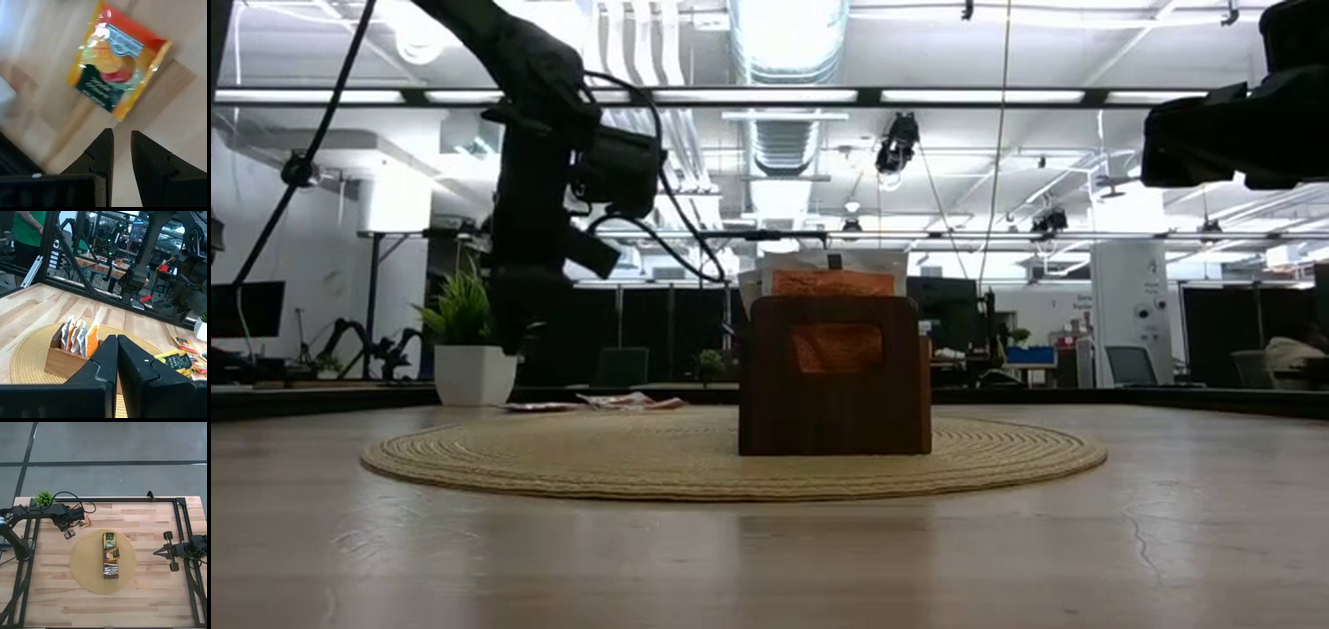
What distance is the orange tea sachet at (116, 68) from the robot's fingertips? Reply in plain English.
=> Estimated at 9.2 cm.
